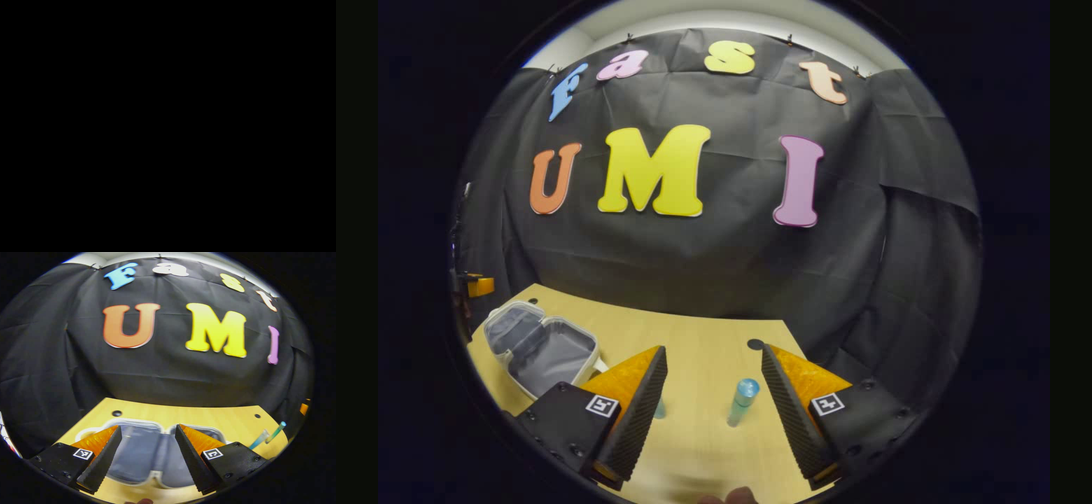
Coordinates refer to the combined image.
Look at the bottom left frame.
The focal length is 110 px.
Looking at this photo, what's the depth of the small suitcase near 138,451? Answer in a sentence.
Looking through the camera, the small suitcase near 138,451 is about 0.234 meters away.
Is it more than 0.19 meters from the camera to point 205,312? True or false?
True
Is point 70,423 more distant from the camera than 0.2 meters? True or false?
True
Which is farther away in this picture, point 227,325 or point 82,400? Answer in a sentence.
For point 227,325 versus point 82,400, the deeper object is point 82,400.
